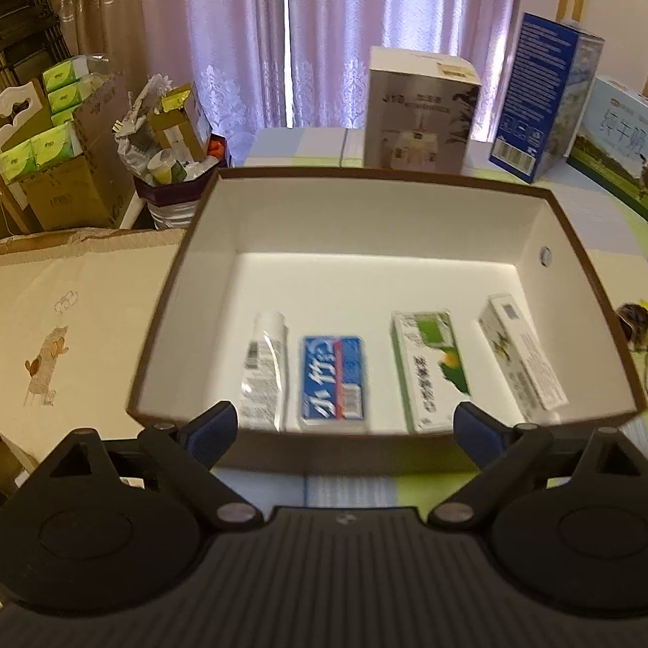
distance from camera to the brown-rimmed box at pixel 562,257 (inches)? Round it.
Depth: 12 inches.

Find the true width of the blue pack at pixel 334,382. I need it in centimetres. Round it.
Probably around 5 centimetres.

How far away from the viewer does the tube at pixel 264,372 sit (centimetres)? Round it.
It's roughly 31 centimetres from the lens.

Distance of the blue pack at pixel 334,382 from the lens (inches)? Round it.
Somewhere near 12 inches.

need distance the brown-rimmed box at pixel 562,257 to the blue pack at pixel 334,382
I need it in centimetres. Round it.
Approximately 25 centimetres.

